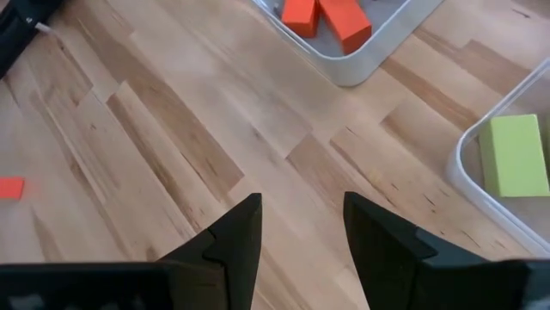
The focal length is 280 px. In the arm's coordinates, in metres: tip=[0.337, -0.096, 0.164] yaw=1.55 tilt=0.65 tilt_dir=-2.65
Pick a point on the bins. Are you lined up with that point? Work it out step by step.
Bins: at (345, 67)
Going straight down, the gripper lands at: (354, 208)
Offset right in the image ≈ 0.005 m, ignoring height (the point only appears left of the landing spot because of the viewpoint)
Offset up in the image ≈ 0.115 m
Image right, in the arm's axes = (cos(yaw), sin(yaw)) = (cos(1.55), sin(1.55)) = (0.021, 1.000)
Image up, in the arm's axes = (-sin(yaw), cos(yaw)) = (-1.000, 0.021)
Move = offset right × image right + offset up × image up = 0.005 × (0.021, 1.000) + 0.115 × (-1.000, 0.021) = (-0.115, 0.007) m
Target = tip + move = (0.337, -0.096) + (-0.115, 0.007) = (0.222, -0.089) m
Length of the move = √((-0.115)² + 0.007²) = 0.115 m
Lined up (within 0.02 m)? 0.115 ≥ 0.02, so no
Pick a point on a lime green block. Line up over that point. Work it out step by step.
Lime green block: at (513, 155)
Going straight down, the gripper lands at: (354, 208)
Offset right in the image ≈ 0.121 m
Offset up in the image ≈ 0.039 m
Image right, in the arm's axes = (cos(yaw), sin(yaw)) = (cos(1.55), sin(1.55)) = (0.021, 1.000)
Image up, in the arm's axes = (-sin(yaw), cos(yaw)) = (-1.000, 0.021)
Move = offset right × image right + offset up × image up = 0.121 × (0.021, 1.000) + 0.039 × (-1.000, 0.021) = (-0.036, 0.122) m
Target = tip + move = (0.337, -0.096) + (-0.036, 0.122) = (0.301, 0.026) m
Length of the move = √((-0.036)² + 0.122²) = 0.127 m
Lined up before the move (within 0.02 m)? 0.127 ≥ 0.02, so no
